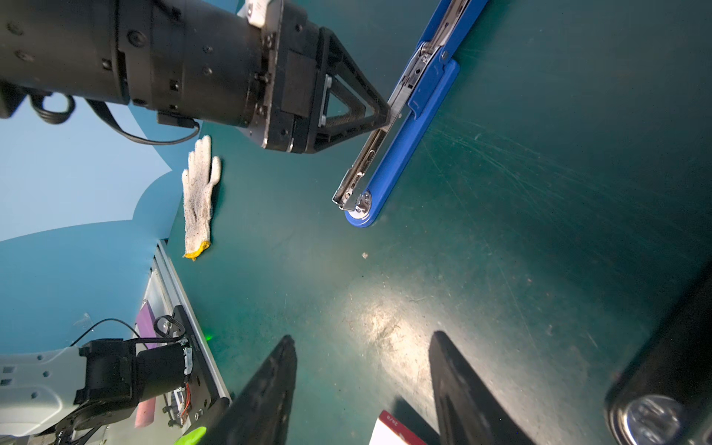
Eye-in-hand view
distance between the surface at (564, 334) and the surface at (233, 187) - 42.4 centimetres
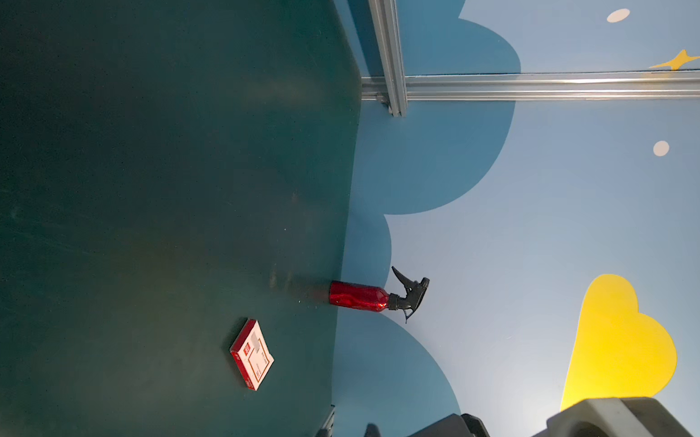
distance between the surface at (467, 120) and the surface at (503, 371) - 49.0 centimetres
